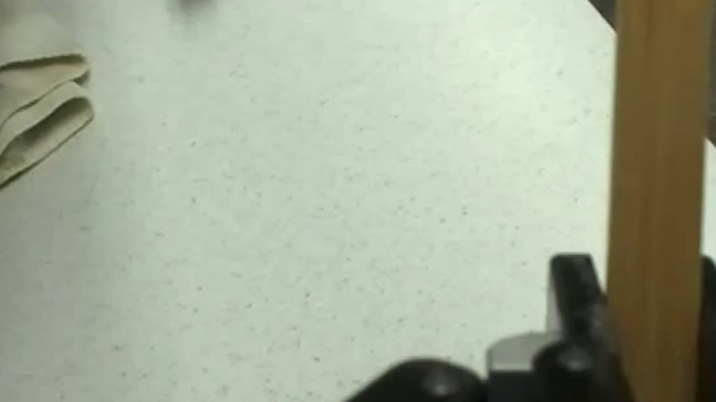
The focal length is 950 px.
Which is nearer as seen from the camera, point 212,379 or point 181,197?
point 212,379

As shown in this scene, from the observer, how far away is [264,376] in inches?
15.60

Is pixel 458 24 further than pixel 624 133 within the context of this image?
Yes

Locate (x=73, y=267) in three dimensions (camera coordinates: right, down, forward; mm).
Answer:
(-135, 32, 473)

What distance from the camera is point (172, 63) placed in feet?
1.844

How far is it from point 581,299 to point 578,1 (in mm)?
377

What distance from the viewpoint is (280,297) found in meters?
0.422

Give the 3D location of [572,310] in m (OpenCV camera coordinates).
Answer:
(0.033, 0.017, 0.144)

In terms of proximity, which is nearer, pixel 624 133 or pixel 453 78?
pixel 624 133

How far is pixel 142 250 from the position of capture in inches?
18.40

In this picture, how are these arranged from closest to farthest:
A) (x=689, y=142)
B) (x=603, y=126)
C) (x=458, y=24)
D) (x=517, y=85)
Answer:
1. (x=689, y=142)
2. (x=603, y=126)
3. (x=517, y=85)
4. (x=458, y=24)

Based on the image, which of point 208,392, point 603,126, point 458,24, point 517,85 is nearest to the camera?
point 208,392

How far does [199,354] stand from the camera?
16.33 inches

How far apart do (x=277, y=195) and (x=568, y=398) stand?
13.96 inches

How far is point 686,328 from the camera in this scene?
139 mm

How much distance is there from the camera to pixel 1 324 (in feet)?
1.517

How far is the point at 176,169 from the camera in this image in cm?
49.9

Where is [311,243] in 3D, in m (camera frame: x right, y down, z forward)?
(-0.020, 0.019, 0.438)

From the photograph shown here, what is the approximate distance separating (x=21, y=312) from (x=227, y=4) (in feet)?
0.734

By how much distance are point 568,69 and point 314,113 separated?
13.2 cm

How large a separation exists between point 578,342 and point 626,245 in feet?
0.063

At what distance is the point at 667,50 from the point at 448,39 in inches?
14.64

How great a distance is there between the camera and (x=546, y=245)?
1.300 feet
